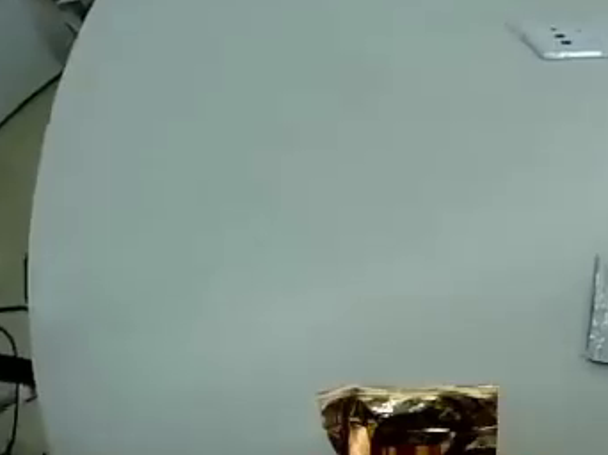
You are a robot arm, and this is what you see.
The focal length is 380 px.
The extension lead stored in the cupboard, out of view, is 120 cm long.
Q: the crinkled gold foil sachet at (411, 436) or the point at (607, 41) nearer to camera
A: That would be the crinkled gold foil sachet.
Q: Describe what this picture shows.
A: A pale table with a curved edge holds a shiny gold item at the bottom, a white object with dark holes at the top right and a silvery object at the right edge, with dark cables visible off to the left.
Q: Is distance camera to the spot at pixel (182, 315) smaller than 30 centimeters?
A: Yes.
Q: What depth does the camera see the white round table at (322, 171) at (cm)?
A: I'd estimate 22.2 centimeters.
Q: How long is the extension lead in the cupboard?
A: 120 cm
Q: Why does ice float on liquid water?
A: Ice floats because it is less dense than liquid water.
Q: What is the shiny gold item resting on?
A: On the pale tabletop
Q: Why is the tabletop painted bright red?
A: The tabletop isn't red; it is a plain pale grey or white.
Q: What's the distance from my viewpoint to the spot at pixel (367, 103) (cm)?
A: About 24.0 centimeters.
